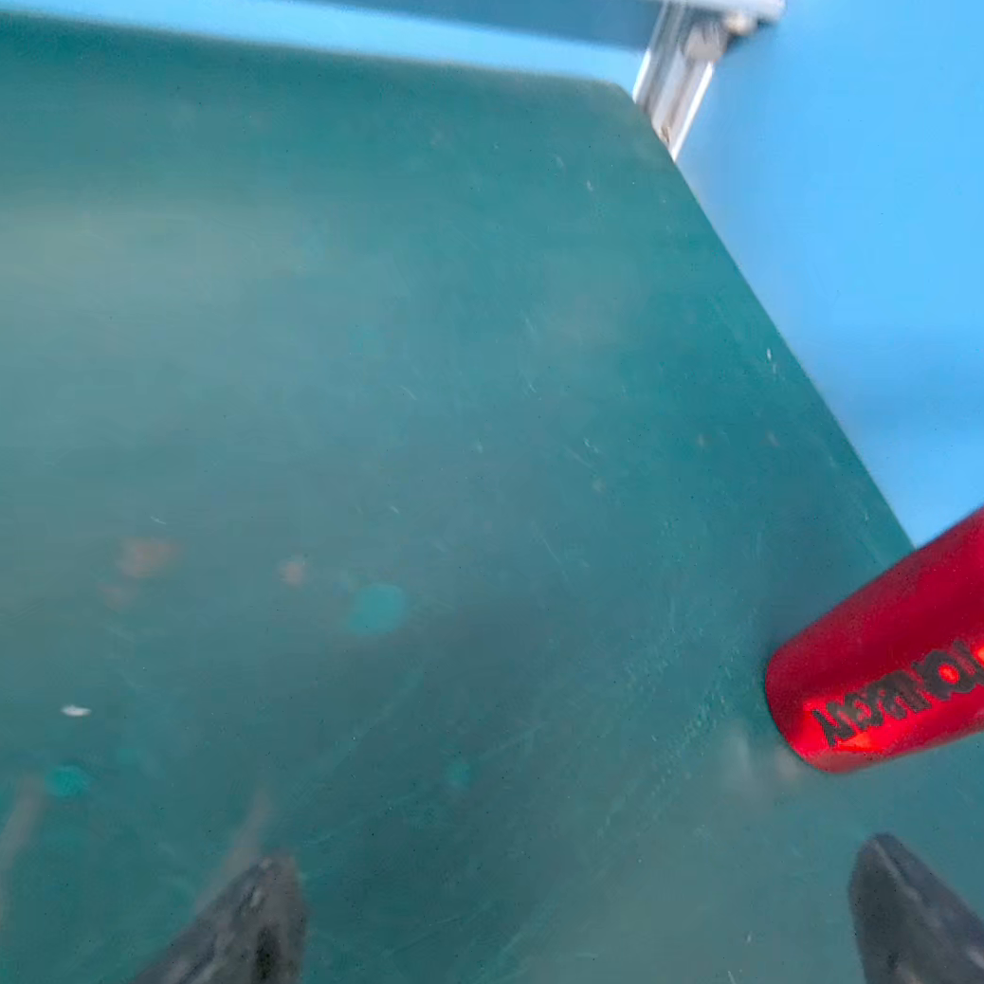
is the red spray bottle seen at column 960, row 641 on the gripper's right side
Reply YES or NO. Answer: YES
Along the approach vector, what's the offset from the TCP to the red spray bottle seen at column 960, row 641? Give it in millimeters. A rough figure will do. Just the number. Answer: 67
